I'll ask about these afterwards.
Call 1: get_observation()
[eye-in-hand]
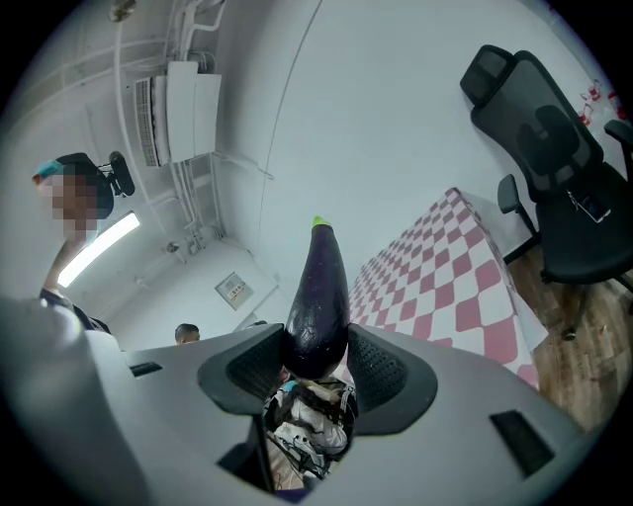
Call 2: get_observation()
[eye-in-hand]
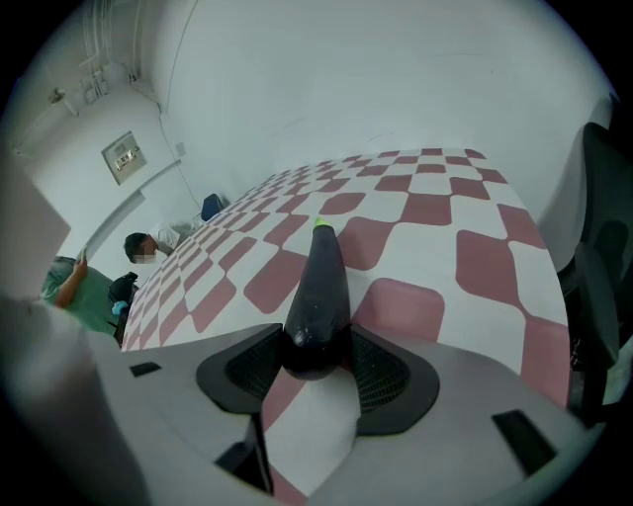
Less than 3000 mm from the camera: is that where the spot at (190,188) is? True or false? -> True.
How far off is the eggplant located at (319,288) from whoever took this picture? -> 107 mm.
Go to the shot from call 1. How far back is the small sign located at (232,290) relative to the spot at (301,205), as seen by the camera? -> 630 mm.
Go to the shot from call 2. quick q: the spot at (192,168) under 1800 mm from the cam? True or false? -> True.
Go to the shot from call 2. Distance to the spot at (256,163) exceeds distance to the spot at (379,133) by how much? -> 302 mm.
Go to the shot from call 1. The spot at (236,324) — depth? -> 1555 mm.
